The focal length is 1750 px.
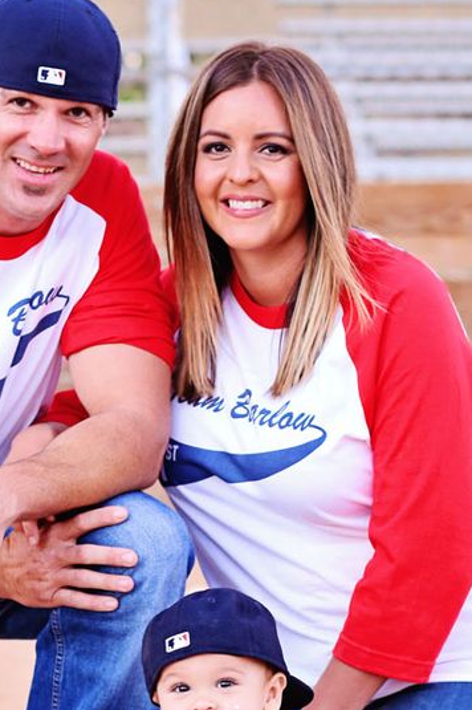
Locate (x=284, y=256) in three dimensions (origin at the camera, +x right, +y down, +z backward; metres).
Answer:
(0.09, -0.18, -3.30)

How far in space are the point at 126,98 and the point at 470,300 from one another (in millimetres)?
7943

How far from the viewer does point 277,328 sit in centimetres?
328

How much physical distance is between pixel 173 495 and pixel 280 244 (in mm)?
548

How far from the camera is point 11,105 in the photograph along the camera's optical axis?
3.21 metres

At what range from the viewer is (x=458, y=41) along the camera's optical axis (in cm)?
1225

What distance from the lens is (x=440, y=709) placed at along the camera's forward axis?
316cm

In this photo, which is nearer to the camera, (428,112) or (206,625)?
(206,625)

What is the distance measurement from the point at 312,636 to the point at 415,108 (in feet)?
27.4

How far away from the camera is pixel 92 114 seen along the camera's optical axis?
3275 millimetres

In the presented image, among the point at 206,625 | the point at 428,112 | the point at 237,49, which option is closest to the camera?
the point at 206,625

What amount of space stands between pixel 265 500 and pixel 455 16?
10842 millimetres

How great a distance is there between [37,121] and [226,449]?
2.27 ft

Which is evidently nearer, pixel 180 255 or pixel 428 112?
pixel 180 255

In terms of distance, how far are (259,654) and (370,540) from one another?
1.32 ft

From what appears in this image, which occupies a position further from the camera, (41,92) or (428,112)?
(428,112)

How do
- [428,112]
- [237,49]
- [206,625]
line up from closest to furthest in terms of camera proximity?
[206,625] → [237,49] → [428,112]

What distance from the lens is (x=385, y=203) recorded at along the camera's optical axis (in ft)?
29.0

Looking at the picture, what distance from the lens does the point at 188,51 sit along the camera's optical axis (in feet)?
39.7

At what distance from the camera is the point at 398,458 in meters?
3.06

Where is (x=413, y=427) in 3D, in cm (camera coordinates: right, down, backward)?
(31, 13, -306)

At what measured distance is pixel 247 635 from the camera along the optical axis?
9.15 ft

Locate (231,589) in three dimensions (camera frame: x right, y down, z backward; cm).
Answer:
(-1, 39, -288)
